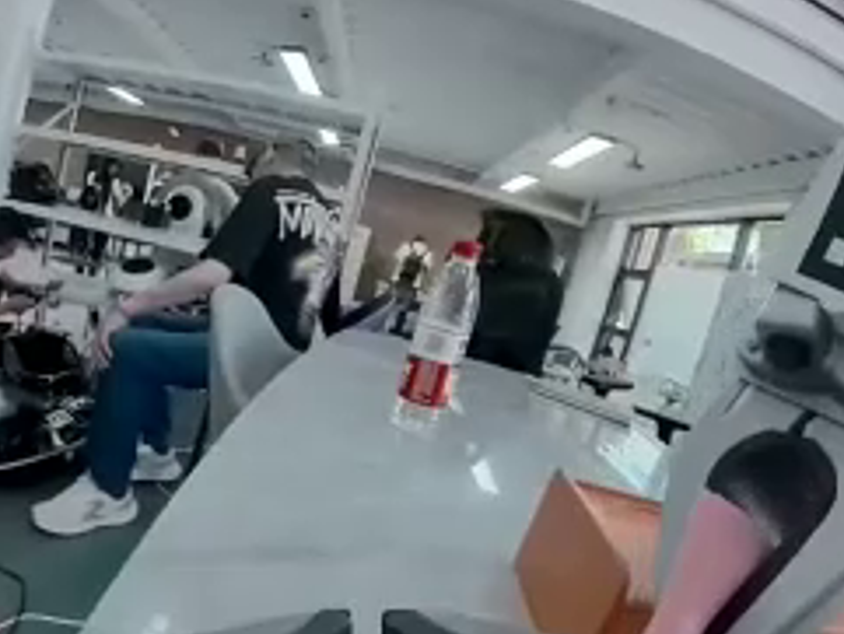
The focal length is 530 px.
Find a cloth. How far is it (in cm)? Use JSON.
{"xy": [278, 239], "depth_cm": 139.2}
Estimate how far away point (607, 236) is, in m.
5.251
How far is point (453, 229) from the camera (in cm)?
505.6
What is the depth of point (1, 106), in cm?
237.9
